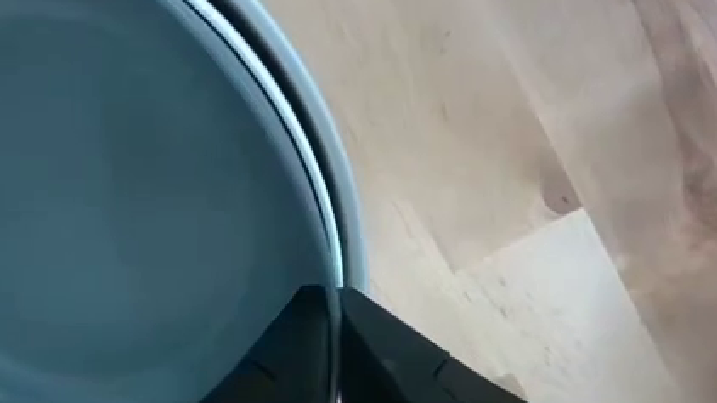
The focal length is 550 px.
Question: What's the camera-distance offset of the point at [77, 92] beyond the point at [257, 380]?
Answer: 4.9 cm.

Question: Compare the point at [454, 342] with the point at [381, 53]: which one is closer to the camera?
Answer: The point at [381, 53].

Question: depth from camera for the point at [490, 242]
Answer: 18.3 cm.

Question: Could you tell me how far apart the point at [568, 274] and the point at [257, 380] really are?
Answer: 14.4 cm.

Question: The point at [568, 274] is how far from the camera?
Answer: 18.7 cm.

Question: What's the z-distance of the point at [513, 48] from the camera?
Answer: 16.5 cm.

